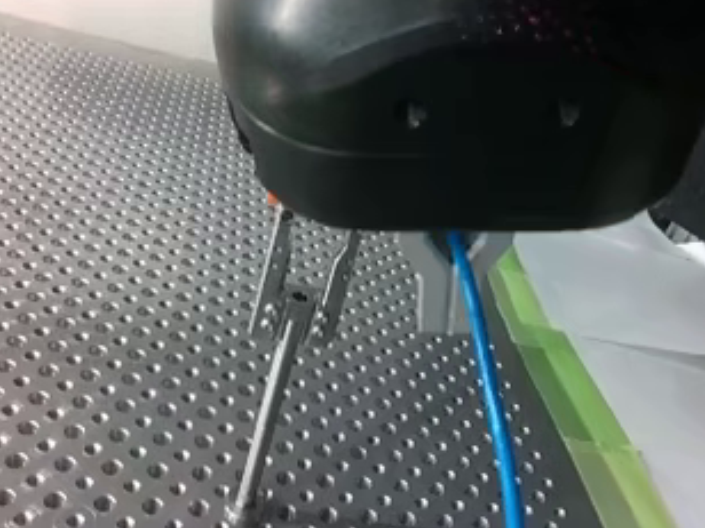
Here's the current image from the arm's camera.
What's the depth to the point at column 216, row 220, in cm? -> 53.7
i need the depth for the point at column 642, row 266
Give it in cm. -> 72.0
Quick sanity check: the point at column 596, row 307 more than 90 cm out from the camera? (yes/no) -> No.
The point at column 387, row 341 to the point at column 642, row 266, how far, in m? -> 0.387
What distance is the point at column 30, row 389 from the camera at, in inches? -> 13.9
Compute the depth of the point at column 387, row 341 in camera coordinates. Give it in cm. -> 46.0
